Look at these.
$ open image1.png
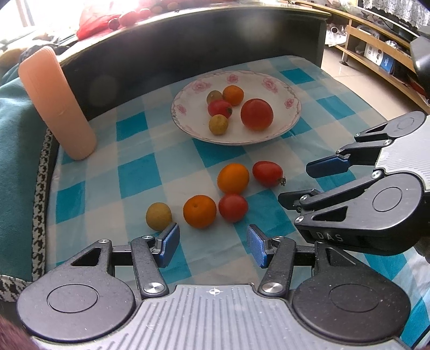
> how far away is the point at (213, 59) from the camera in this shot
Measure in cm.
Seen from the camera, the point at (213, 59) lies at a depth of 34.1 cm.
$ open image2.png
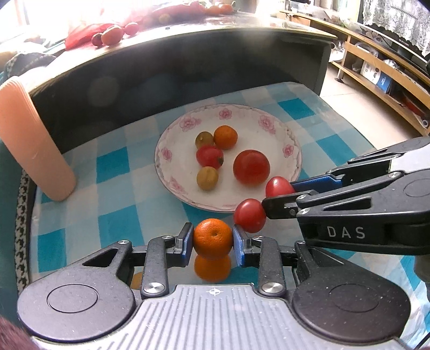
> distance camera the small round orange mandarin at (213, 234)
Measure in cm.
From where the picture was taken, the small round orange mandarin at (213, 234) is about 13.6 cm away.
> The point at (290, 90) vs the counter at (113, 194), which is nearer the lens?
Checking the point at (290, 90) against the counter at (113, 194), the one with less depth is the counter at (113, 194).
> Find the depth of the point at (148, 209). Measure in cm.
Measured from the camera, the point at (148, 209) is 23.2 cm away.
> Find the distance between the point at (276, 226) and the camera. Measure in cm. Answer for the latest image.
The camera is separated from the point at (276, 226) by 21.5 cm.
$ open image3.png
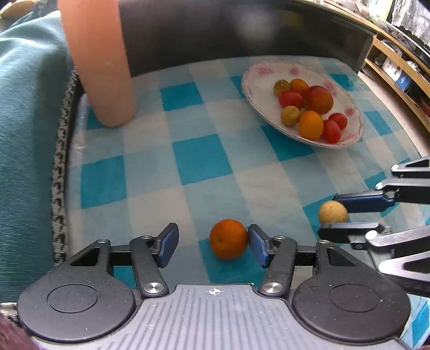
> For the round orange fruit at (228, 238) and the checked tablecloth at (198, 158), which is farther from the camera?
Of the round orange fruit at (228, 238) and the checked tablecloth at (198, 158), the more remote from the camera is the checked tablecloth.
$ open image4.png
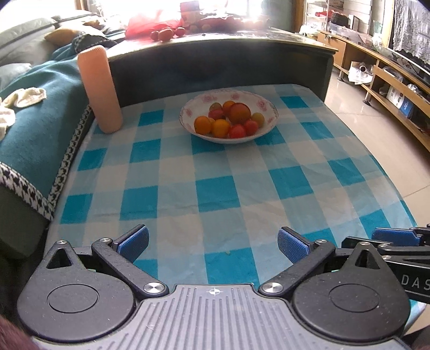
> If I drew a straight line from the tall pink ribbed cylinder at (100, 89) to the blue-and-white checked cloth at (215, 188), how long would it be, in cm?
The Euclidean distance from the tall pink ribbed cylinder at (100, 89) to the blue-and-white checked cloth at (215, 188) measures 28.4 cm.
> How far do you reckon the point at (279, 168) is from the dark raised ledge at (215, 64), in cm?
In the real scene, the point at (279, 168) and the dark raised ledge at (215, 64) are separated by 29.1 cm, point to point.
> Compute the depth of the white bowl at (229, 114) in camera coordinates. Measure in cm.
The camera depth at the white bowl at (229, 114) is 34.6 cm.
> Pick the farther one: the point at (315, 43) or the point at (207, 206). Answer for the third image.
Between the point at (315, 43) and the point at (207, 206), the object deeper in the scene is the point at (315, 43).
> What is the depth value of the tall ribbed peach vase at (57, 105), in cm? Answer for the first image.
From where the picture was taken, the tall ribbed peach vase at (57, 105) is about 19.1 cm away.
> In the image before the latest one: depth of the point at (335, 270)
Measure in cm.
The range from the camera to the point at (335, 270) is 6.1 cm.
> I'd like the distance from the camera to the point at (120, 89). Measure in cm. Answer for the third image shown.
By my estimate, the point at (120, 89) is 19.3 cm from the camera.
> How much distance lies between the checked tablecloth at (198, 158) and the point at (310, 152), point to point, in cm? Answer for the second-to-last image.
The estimated distance from the point at (310, 152) to the checked tablecloth at (198, 158) is 13.8 cm.
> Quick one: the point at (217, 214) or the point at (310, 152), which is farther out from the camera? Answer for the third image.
Depth comparison of the point at (310, 152) and the point at (217, 214): the farther is the point at (310, 152).
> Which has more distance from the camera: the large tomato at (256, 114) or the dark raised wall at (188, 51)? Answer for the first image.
Between the large tomato at (256, 114) and the dark raised wall at (188, 51), the one that lies farther from the camera is the dark raised wall.
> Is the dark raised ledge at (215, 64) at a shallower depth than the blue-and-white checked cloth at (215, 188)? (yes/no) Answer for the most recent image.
no
